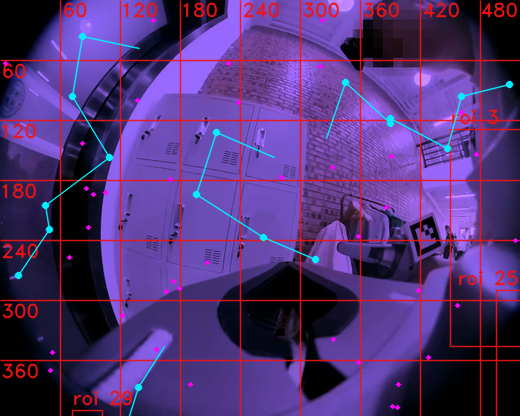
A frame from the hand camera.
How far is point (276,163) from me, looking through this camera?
53.9 cm
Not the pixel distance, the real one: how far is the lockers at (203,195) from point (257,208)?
22.4 cm
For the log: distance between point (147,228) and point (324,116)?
167.9 cm
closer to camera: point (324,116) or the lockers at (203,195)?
the lockers at (203,195)
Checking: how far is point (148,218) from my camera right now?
40.5 cm
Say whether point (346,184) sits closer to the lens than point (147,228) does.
no
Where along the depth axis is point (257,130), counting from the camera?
53.3 cm
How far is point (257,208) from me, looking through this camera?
50.4 cm
